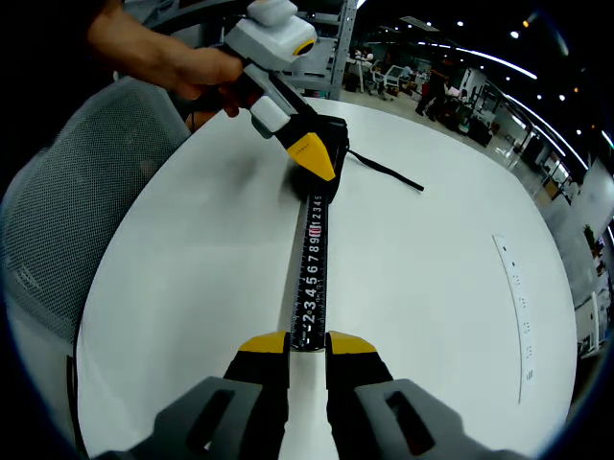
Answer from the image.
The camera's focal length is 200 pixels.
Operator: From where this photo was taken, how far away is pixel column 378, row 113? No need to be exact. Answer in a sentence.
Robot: From where the picture was taken, pixel column 378, row 113 is about 48 cm away.
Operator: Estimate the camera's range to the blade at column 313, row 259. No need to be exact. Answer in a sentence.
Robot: Looking through the camera, the blade at column 313, row 259 is about 16 cm away.
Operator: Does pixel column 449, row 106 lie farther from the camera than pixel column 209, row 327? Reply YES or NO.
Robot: YES
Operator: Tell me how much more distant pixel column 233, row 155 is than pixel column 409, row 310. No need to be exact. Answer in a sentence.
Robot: In this image, pixel column 233, row 155 is behind pixel column 409, row 310 by roughly 11 cm.
